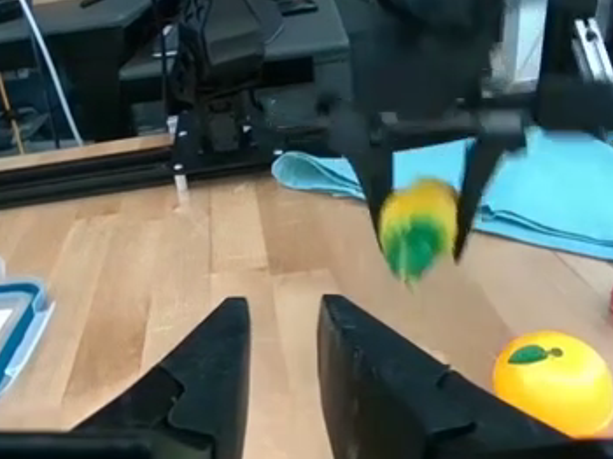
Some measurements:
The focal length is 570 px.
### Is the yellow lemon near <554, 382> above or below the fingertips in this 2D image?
below

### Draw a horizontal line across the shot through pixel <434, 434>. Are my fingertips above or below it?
above

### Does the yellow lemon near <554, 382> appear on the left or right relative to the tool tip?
right

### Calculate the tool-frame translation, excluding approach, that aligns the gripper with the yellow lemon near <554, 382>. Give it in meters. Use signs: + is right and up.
0.13, -0.10

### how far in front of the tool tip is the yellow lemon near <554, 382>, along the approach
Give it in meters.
0.12

